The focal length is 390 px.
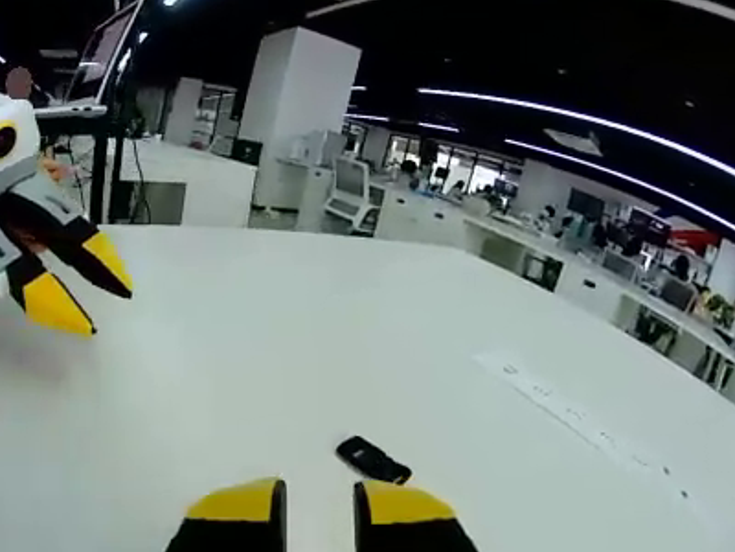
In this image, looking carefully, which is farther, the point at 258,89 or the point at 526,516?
the point at 258,89

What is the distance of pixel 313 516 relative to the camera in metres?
0.156

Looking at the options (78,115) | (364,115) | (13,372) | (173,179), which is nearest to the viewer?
(13,372)

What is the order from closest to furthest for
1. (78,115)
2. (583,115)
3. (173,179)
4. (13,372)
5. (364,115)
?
(13,372) → (78,115) → (173,179) → (583,115) → (364,115)

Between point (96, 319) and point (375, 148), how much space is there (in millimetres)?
5759

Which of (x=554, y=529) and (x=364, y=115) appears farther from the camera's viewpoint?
(x=364, y=115)

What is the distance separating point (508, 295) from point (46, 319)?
729 mm

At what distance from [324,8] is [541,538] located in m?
4.880

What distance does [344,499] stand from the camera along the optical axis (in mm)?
172

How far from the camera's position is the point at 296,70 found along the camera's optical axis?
4345 millimetres

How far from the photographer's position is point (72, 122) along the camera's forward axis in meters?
0.554

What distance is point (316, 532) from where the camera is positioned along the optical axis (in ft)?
0.484

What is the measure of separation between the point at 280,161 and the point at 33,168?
4.587 meters

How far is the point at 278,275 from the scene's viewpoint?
47.2 cm

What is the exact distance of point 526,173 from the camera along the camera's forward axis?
201.63 inches

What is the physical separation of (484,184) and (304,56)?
2.987 meters

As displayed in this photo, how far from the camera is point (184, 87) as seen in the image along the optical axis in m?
4.644

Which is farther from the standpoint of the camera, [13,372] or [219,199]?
[219,199]

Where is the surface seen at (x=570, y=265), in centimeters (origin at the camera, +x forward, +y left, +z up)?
(210.0, -121.2, 8.6)

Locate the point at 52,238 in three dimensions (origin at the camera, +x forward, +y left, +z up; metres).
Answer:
(0.193, 0.204, 0.031)

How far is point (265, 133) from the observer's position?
4515 millimetres

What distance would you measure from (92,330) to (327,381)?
165 millimetres

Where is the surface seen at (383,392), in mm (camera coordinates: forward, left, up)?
(279, -12, -86)
